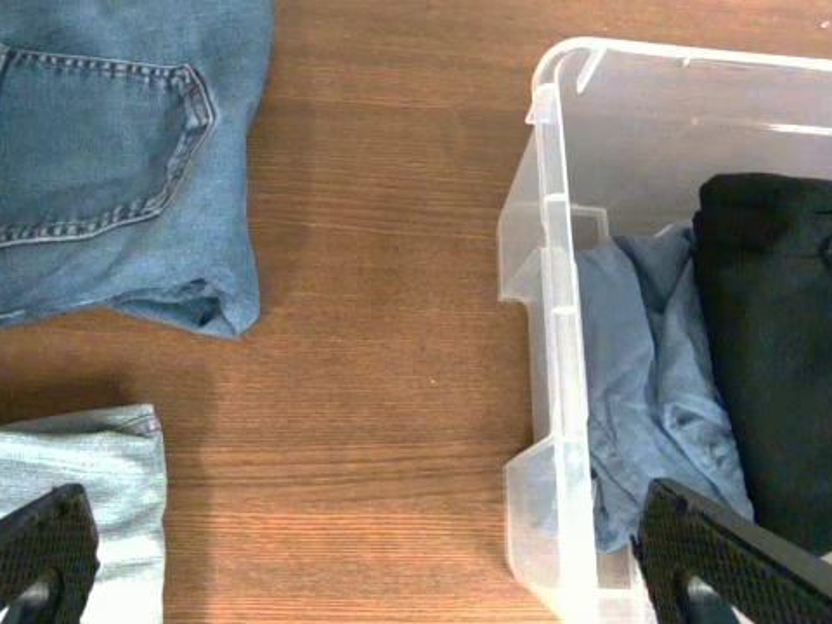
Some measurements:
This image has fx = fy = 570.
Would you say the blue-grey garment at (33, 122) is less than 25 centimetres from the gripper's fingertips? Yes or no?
No
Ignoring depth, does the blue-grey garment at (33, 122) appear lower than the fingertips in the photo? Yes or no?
No.
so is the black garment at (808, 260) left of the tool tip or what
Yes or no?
No
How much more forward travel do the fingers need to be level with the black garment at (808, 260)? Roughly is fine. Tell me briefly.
23 centimetres.
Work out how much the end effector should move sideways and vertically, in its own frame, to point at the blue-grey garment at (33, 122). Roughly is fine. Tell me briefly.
Move the gripper 21 centimetres left and 3 centimetres up.
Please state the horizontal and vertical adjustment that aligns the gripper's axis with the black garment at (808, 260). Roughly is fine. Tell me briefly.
Go 25 centimetres right and 4 centimetres down.
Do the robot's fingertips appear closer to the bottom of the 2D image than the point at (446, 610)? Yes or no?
No.
